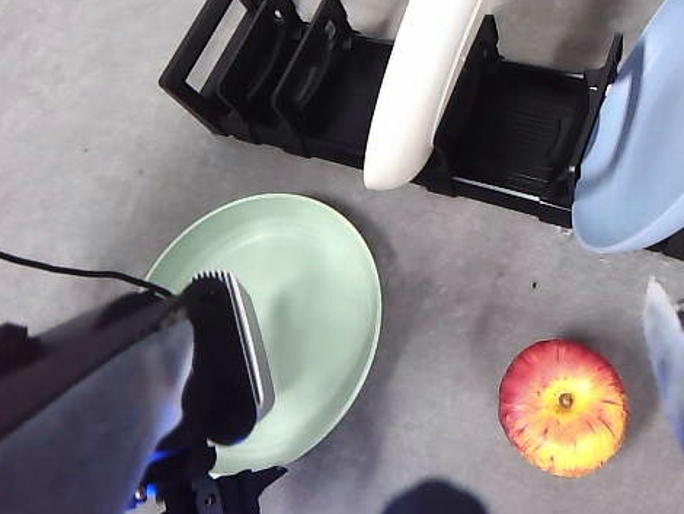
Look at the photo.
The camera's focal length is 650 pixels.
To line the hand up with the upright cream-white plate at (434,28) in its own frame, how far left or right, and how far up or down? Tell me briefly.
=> The gripper should go 0.005 m right and 0.029 m up.
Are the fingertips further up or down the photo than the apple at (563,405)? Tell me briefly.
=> The fingertips are further up in the photo.
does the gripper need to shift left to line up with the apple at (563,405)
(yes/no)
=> No
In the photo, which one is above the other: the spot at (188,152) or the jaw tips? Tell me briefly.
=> The spot at (188,152) appears above the jaw tips in the photo.
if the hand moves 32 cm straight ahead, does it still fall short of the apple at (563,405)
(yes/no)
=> No
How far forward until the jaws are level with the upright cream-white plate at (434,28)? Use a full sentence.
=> In the pointing direction, the distance still to close between the jaws and the upright cream-white plate at (434,28) is 0.212 m.
